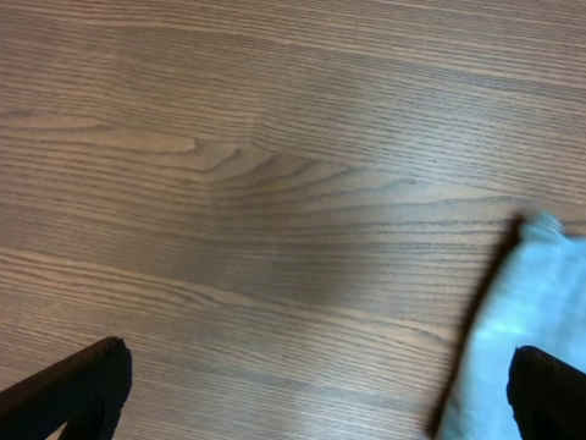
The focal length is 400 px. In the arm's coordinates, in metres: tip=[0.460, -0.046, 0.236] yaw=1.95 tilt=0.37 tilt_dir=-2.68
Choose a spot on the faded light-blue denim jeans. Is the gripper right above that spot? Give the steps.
Faded light-blue denim jeans: pixel (580, 301)
Going straight down, the gripper lands at: (330, 237)
Error right in the picture ≈ 0.208 m
Error up in the picture ≈ -0.048 m
Picture right, in the arm's axes = (cos(yaw), sin(yaw)) = (cos(1.95), sin(1.95)) = (-0.370, 0.929)
Picture up, in the arm's axes = (-sin(yaw), cos(yaw)) = (-0.929, -0.370)
Move = error right × picture right + error up × picture up = 0.208 × (-0.370, 0.929) + (-0.048) × (-0.929, -0.370) = (-0.032, 0.211) m
Goal = tip + move = (0.460, -0.046) + (-0.032, 0.211) = (0.428, 0.165) m
Distance to move = √((-0.032)² + 0.211²) = 0.213 m
Lined up (within 0.02 m)? 0.213 ≥ 0.02, so no
